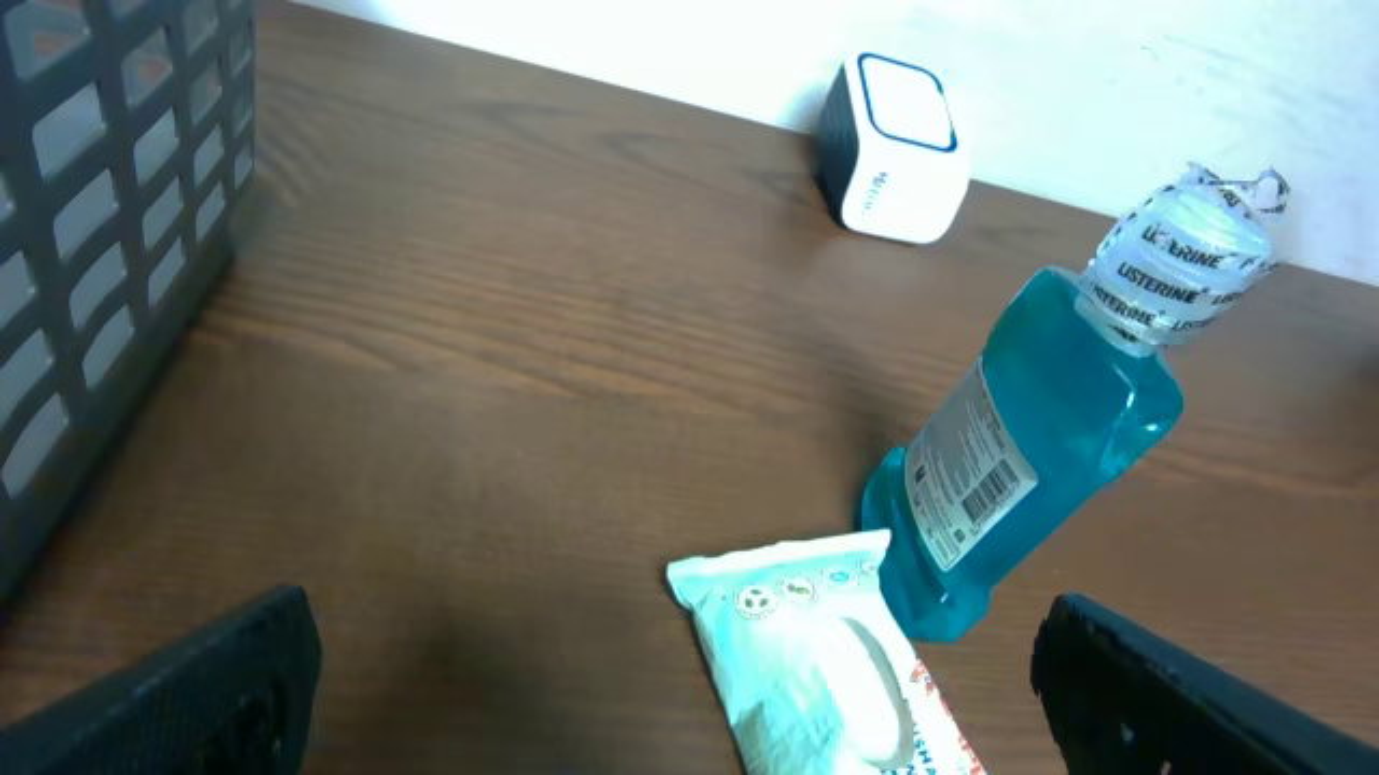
(1) I need the width of the white barcode scanner near (893, 151). I need it in inches.
Solution: Maybe 4.6 inches.
(2) Identify whichever of the packet near (834, 709) and the white barcode scanner near (893, 151) lies farther from the camera.
Solution: It would be the white barcode scanner.
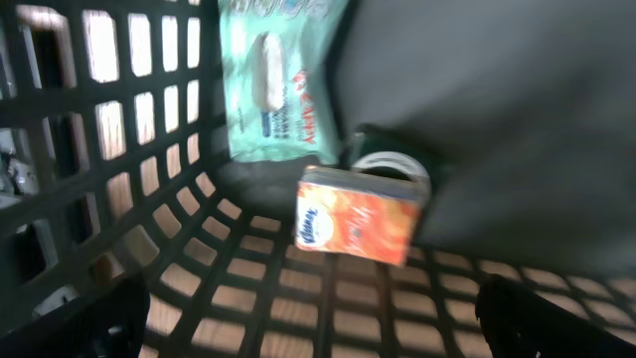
(3) I need the width of the yellow-orange snack packet near (359, 208). I need it in inches.
Solution: Maybe 2.9 inches.
